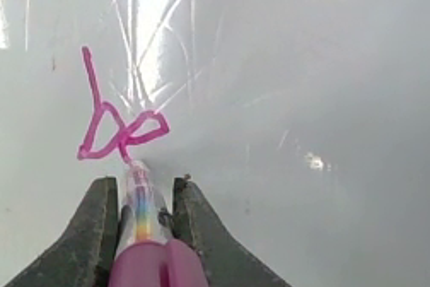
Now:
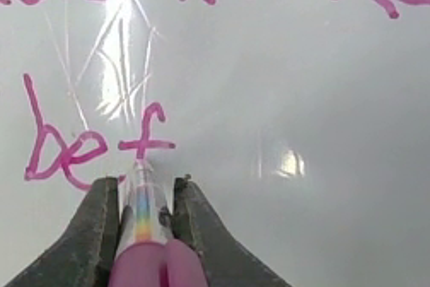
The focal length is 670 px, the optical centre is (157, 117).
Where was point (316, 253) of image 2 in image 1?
[391, 252]
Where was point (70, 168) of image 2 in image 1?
[127, 148]
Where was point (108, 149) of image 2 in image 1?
[169, 130]
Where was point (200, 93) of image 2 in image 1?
[274, 75]
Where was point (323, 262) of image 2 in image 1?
[398, 262]
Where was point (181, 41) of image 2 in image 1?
[257, 19]
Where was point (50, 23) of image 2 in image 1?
out of view
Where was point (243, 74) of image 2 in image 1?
[323, 56]
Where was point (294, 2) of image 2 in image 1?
out of view
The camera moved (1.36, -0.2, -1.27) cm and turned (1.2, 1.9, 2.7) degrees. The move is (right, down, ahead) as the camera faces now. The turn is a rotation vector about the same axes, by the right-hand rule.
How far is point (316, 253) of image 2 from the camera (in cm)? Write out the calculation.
Match in image 1: (391, 252)
Lens distortion: small
With the camera's turn undone = (391, 252) rotated by (-1.2, -1.9, -2.7) degrees = (374, 254)
Parallax in x = 374 - 316 = 58 px
Pixels from centre = 374 - 157 = 217 px
Depth = (focal length * move right - pixels from centre * move ahead) / parallax = (670 * 1.36 - 217 * (-1.27)) / 58 = (911.2 - (-275.59)) / 58 = 1186.79 / 58 = 20.5 cm
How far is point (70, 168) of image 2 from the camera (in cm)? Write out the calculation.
Match in image 1: (127, 148)
Lens distortion: small
With the camera's turn undone = (127, 148) rotated by (-1.2, -1.9, -2.7) degrees = (106, 164)
Parallax in x = 106 - 70 = 36 px
Pixels from centre = 106 - 157 = -51 px
Depth = (focal length * move right - pixels from centre * move ahead) / parallax = (670 * 1.36 - (-51) * (-1.27)) / 36 = (911.2 - 64.77) / 36 = 846.43 / 36 = 23.5 cm
